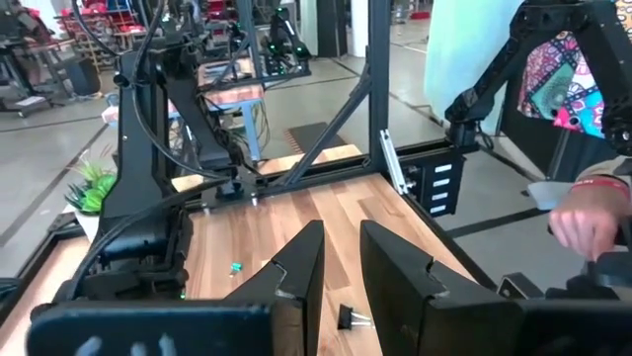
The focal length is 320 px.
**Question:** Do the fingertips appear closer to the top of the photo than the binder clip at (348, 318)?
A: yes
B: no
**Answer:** A: yes

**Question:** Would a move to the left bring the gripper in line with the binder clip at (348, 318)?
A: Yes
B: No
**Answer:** B: No

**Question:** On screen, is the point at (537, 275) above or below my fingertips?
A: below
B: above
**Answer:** A: below

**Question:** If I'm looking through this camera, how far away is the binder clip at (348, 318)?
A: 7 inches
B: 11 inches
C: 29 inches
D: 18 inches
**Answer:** D: 18 inches

